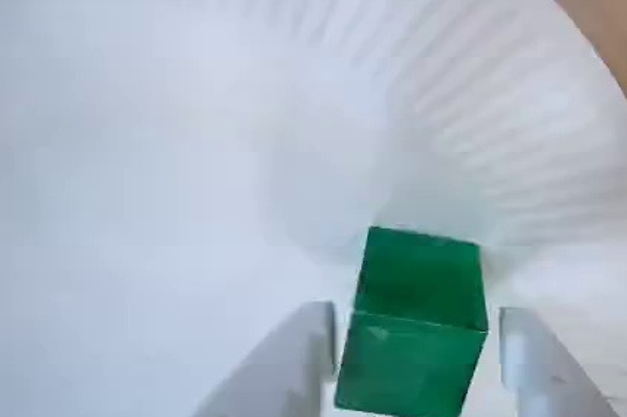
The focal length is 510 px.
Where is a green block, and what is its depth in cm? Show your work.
Pixel: (415, 320)
Endpoints: (400, 416), (437, 236)
Size in pixels = sqrt((437 - 400)^2 + (416 - 236)^2) = 184 px
Real size ≈ 3.7 cm
Distance from the camera = focal length * real size / size in pixels = 510 * 3.7 / 184 = 10.3 cm
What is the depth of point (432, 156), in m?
0.105
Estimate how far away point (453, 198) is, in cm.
10.9
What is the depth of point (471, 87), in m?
0.098
